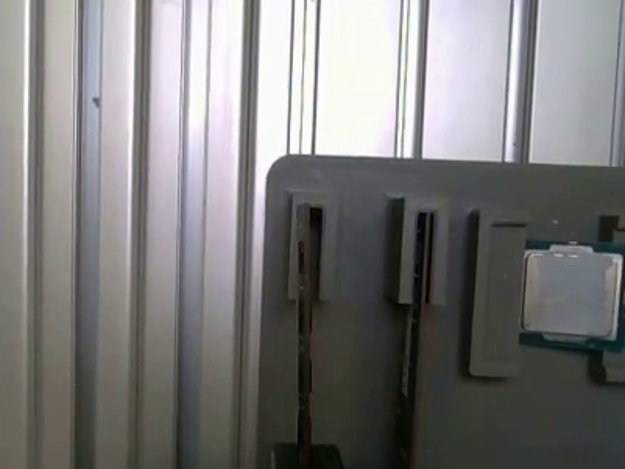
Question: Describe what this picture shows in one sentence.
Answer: A grey plate with raised holders carries a computer processor and two thin upright boards in slots, against a silvery metal background.

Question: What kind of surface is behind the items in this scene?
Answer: It is a silvery, grooved metal surface.

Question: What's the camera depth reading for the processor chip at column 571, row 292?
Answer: Approximately 21.8 cm

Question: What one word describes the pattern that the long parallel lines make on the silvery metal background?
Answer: Stripes

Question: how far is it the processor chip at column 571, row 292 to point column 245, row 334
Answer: Approximately 11.5 cm

